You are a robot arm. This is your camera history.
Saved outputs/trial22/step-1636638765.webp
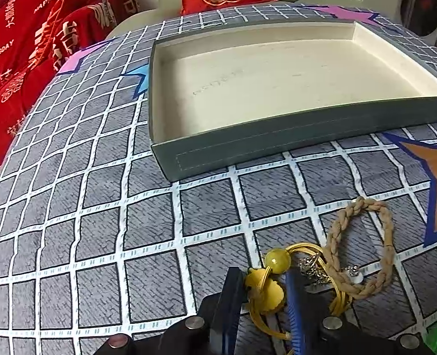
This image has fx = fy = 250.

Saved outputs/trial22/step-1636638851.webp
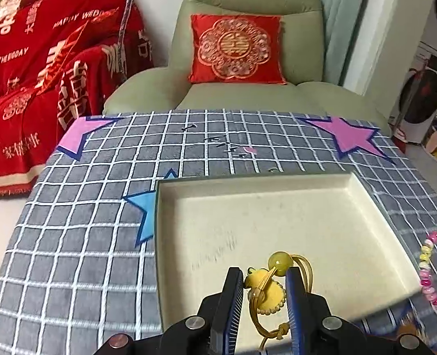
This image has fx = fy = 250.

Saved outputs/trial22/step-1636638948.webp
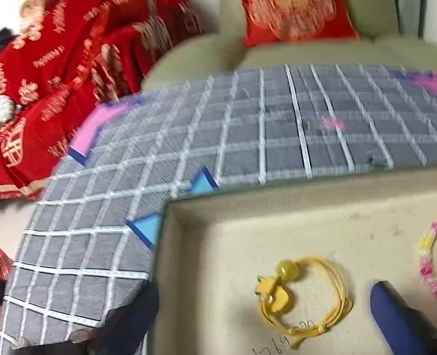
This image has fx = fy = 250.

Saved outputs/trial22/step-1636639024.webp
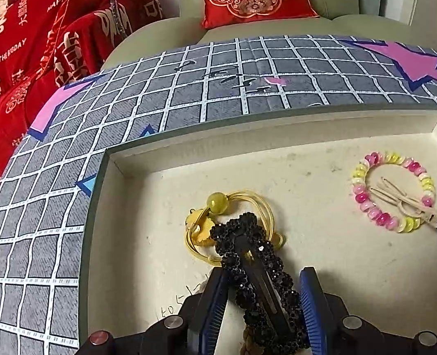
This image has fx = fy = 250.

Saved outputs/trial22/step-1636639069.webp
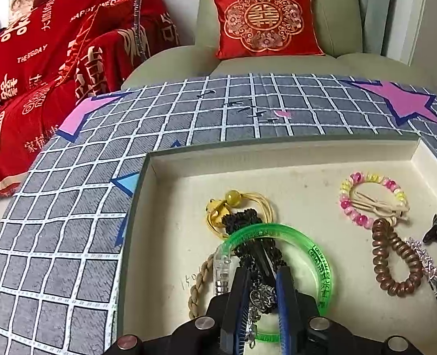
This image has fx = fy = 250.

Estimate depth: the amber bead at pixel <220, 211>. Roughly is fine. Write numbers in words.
Twenty centimetres.
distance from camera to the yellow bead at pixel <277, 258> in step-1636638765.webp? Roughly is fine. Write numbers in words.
Eleven centimetres.
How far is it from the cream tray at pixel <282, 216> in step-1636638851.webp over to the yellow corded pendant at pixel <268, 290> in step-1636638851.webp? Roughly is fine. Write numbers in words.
Twenty-one centimetres.
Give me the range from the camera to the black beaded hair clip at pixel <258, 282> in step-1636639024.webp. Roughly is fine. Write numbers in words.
Eleven centimetres.
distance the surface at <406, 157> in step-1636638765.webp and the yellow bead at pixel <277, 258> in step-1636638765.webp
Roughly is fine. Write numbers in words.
Fourteen centimetres.
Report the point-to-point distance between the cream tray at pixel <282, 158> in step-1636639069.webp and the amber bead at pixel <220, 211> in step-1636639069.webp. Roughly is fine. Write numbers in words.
Eight centimetres.
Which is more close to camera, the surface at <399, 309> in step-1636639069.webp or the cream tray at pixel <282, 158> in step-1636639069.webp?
The surface at <399, 309> in step-1636639069.webp.
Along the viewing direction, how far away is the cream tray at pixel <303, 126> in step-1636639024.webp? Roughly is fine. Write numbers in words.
Seventeen centimetres.
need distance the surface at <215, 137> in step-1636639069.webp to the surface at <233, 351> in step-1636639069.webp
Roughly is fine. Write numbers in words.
Twenty-five centimetres.
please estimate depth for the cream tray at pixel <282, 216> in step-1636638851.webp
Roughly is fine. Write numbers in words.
Thirty-one centimetres.
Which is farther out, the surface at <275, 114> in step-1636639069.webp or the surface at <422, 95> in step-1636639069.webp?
The surface at <422, 95> in step-1636639069.webp.
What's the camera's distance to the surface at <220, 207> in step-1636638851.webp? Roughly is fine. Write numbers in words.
Thirty-two centimetres.
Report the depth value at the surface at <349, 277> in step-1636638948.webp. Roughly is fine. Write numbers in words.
Thirteen centimetres.
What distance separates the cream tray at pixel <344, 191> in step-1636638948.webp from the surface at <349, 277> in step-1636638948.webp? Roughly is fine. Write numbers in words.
Six centimetres.
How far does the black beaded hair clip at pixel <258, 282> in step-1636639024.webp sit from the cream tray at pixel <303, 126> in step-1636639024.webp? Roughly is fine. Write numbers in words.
Eleven centimetres.
